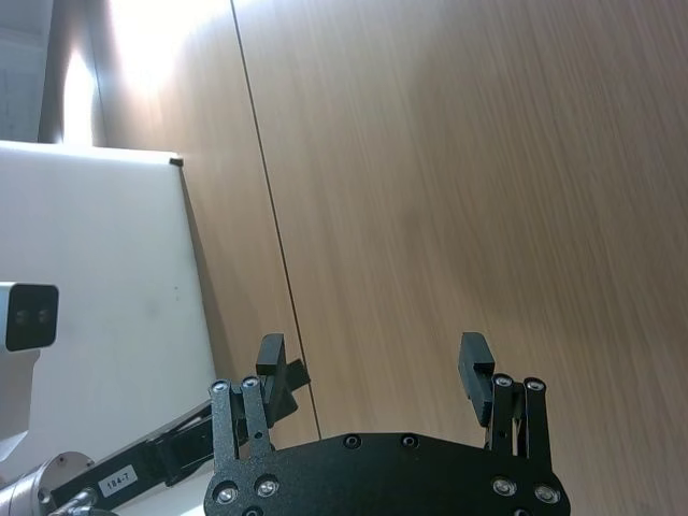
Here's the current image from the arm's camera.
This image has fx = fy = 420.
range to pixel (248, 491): 0.11 m.
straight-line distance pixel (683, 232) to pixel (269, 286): 0.51 m.
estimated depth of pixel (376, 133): 0.42 m.
